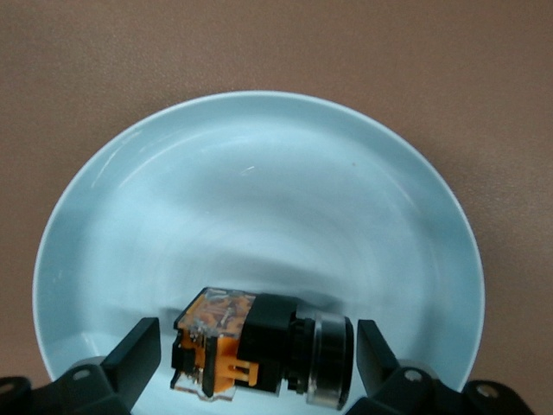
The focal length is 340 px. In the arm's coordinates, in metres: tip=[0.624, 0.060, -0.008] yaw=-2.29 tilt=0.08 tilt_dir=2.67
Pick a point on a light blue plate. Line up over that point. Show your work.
Light blue plate: at (270, 192)
Spot straight below the gripper: (258, 337)
Error right in the picture ≈ 0.008 m
Error up in the picture ≈ 0.073 m
Picture right, in the arm's axes = (cos(yaw), sin(yaw)) = (cos(-2.29), sin(-2.29)) = (-0.659, -0.752)
Picture up, in the arm's axes = (-sin(yaw), cos(yaw)) = (0.752, -0.659)
Move = error right * picture right + error up * picture up = 0.008 * (-0.659, -0.752) + 0.073 * (0.752, -0.659) = (0.050, -0.054) m
Goal = tip + move = (0.624, 0.060) + (0.050, -0.054) = (0.674, 0.006) m
Distance to move = sqrt(0.050^2 + (-0.054)^2) = 0.074 m
Lined up before moving (within 0.02 m)? 0.074 >= 0.02, so no
